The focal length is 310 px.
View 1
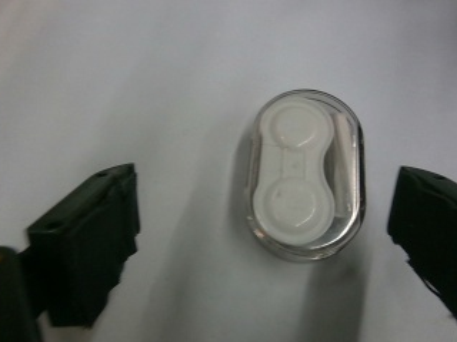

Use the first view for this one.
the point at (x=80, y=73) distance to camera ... 0.150 m
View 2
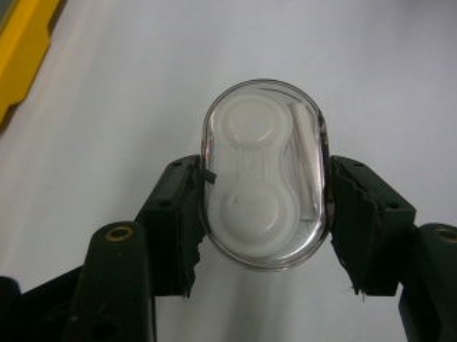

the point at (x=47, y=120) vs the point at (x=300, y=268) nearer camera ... the point at (x=300, y=268)
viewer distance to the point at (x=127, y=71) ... 0.213 m
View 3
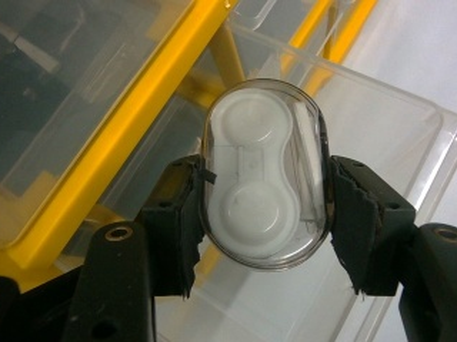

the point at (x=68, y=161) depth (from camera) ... 0.113 m
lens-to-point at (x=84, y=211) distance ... 0.112 m
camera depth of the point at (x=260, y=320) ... 0.273 m
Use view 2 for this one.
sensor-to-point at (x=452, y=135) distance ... 0.174 m
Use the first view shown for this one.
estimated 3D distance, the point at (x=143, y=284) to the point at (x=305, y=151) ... 0.075 m
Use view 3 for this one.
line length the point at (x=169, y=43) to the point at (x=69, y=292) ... 0.088 m
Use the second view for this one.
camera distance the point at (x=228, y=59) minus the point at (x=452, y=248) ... 0.145 m
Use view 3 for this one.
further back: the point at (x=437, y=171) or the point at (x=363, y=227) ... the point at (x=437, y=171)
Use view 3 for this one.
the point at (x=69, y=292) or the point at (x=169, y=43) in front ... the point at (x=69, y=292)
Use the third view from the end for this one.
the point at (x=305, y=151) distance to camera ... 0.110 m
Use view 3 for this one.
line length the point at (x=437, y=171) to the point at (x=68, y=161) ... 0.295 m
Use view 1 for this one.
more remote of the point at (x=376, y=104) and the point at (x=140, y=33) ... the point at (x=140, y=33)
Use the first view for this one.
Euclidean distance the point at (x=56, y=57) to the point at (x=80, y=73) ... 0.017 m
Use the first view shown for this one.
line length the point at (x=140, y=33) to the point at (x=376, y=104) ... 0.120 m
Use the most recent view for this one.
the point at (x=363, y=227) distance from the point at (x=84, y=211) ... 0.092 m
